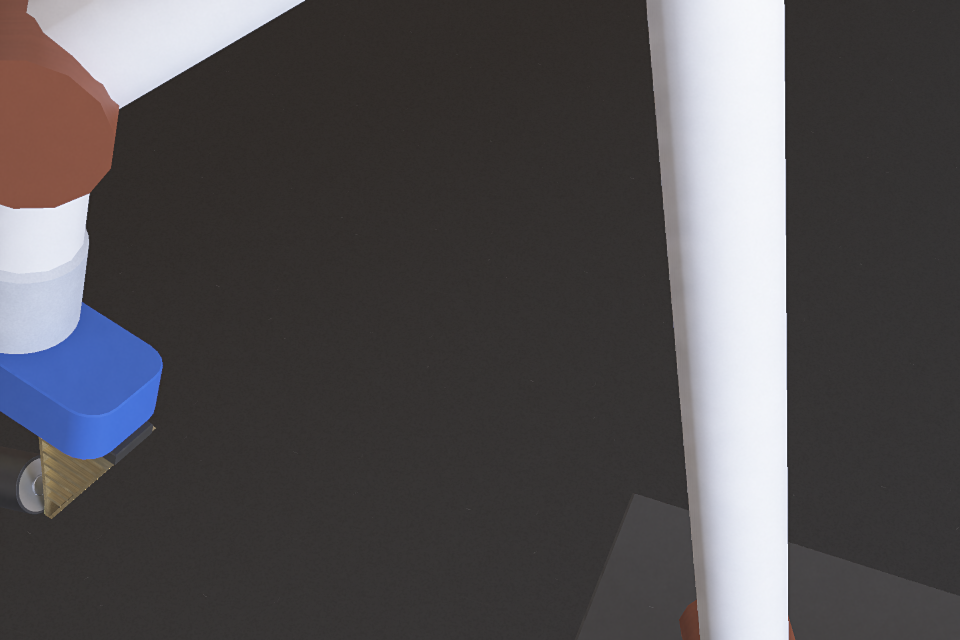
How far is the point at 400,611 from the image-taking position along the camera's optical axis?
1.880 metres

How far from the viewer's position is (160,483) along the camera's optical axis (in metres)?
2.015

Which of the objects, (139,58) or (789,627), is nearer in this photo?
(139,58)

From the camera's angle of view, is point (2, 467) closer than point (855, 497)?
Yes

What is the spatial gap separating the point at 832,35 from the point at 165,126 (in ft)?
4.302

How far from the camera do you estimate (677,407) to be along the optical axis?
215.6 cm

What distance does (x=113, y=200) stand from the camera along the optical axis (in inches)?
96.18

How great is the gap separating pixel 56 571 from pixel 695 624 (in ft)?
4.229

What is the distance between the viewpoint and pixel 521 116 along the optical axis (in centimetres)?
265.8

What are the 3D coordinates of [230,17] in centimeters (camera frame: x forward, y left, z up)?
(46.9, 8.0, 9.7)

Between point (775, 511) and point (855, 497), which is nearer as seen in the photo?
point (775, 511)

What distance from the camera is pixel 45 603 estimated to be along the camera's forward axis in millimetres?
1867

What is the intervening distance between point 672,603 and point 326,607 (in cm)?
97.0

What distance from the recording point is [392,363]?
219.8cm

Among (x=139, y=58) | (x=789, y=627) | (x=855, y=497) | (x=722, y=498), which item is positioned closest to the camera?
(x=139, y=58)

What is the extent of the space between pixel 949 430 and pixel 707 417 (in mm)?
1627

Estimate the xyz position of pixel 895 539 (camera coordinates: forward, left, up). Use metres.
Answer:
(1.997, -0.568, -0.300)

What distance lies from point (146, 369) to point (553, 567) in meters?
1.417

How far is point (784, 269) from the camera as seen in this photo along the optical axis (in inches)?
23.18

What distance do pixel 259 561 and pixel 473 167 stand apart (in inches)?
35.26

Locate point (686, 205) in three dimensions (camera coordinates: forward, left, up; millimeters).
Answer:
(551, -78, 43)

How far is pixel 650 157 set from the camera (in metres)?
2.586

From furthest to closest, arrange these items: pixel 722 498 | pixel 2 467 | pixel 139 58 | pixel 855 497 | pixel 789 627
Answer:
pixel 855 497 → pixel 789 627 → pixel 722 498 → pixel 2 467 → pixel 139 58
